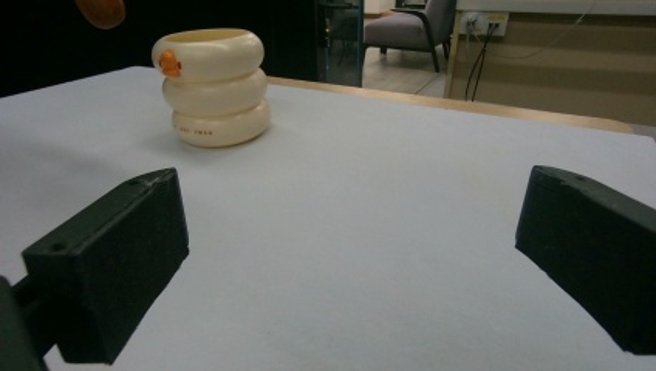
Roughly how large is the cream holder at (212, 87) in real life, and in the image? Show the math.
True size ≈ 9.7 cm
Edge pixels: (163, 93), (267, 82)
Apparent size = √((267 - 163)² + (93 - 82)²) = 105 px
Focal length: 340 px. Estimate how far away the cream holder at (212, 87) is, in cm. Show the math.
Depth = focal length · true size / apparent size = 340 · 9.7 / 105 = 31.4 cm
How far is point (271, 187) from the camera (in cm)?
27.4
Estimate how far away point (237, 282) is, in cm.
19.1
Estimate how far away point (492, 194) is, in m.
0.255
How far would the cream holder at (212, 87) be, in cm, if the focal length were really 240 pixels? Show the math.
Depth = focal length · true size / apparent size = 240 · 9.7 / 105 = 22.2 cm
